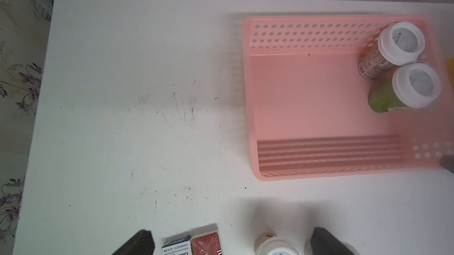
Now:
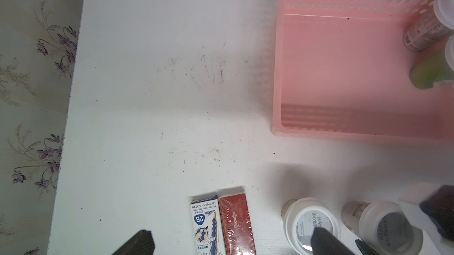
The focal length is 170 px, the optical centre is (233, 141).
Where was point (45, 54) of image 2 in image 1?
[5, 95]
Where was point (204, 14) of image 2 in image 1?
[174, 52]
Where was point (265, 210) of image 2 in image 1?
[239, 246]
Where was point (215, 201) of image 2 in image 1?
[188, 243]
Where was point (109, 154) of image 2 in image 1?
[75, 199]
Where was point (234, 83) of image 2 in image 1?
[205, 120]
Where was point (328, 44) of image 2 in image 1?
[292, 80]
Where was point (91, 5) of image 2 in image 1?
[56, 44]
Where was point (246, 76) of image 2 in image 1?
[216, 112]
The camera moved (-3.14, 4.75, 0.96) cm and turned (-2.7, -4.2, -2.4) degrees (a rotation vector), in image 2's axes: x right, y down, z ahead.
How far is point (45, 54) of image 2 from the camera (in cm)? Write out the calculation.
Same point in image 1: (5, 95)
Lens distortion: small, but non-square pixels can throw off triangulation
Depth ~ 33.4 cm
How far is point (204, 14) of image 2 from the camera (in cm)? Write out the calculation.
Same point in image 1: (174, 52)
Lens distortion: small, but non-square pixels can throw off triangulation
Depth ~ 34.6 cm
